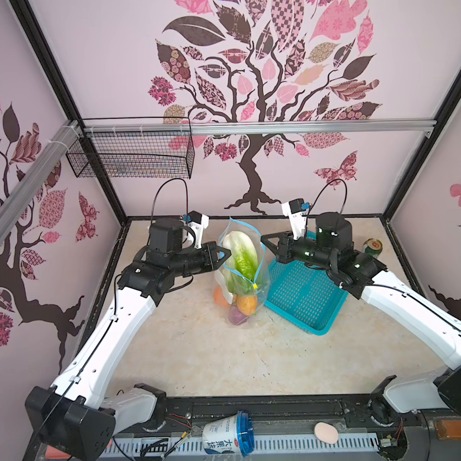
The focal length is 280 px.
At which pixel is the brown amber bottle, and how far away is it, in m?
(445, 429), 0.697 m
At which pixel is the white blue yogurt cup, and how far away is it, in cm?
(236, 433), 65.4 cm
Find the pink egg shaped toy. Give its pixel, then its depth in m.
(327, 433), 0.717 m
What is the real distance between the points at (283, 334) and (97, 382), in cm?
61.1
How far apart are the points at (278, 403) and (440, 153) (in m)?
0.97
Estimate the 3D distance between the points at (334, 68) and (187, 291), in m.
0.86
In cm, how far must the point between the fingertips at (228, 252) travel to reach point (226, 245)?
4.6
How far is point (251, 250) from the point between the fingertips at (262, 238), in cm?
6.1
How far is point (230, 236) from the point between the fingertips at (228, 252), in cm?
6.7
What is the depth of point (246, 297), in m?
0.83
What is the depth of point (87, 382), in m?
0.40
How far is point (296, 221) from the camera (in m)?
0.65
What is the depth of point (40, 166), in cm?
74.4
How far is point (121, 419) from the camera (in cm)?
53.0
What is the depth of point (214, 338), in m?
0.90
